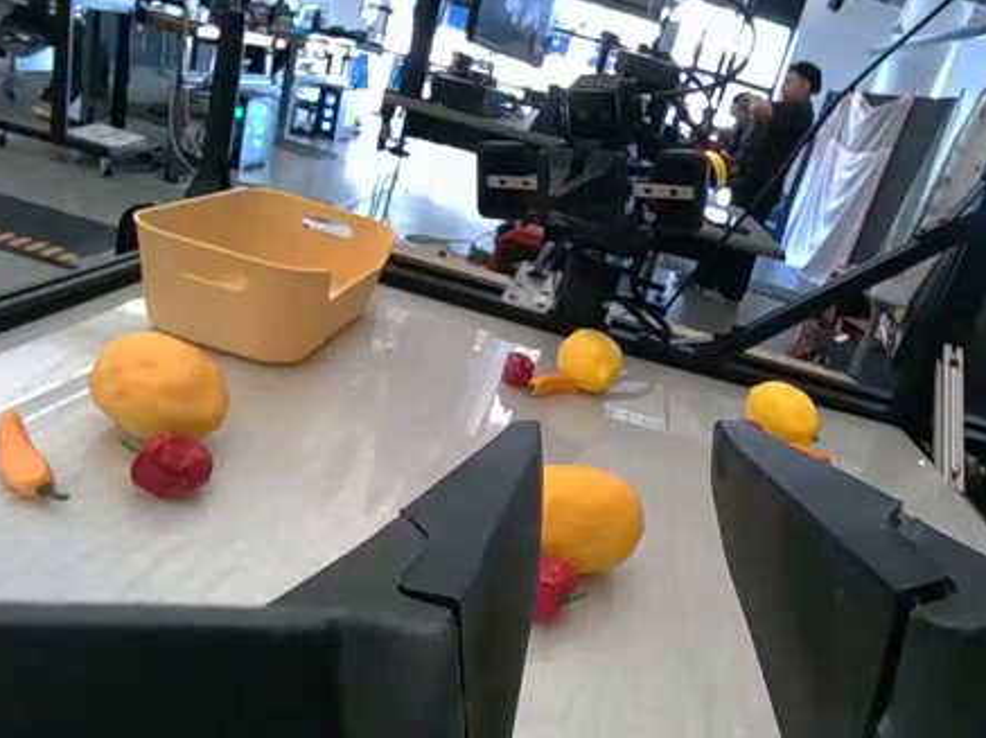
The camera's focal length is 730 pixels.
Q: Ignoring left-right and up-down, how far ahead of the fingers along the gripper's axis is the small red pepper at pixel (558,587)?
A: 19.5 centimetres
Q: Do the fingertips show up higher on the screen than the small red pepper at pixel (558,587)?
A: yes
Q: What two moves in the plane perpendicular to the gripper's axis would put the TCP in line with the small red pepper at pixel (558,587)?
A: 1.2 centimetres left; 17.9 centimetres down
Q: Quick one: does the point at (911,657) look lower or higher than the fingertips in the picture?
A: lower
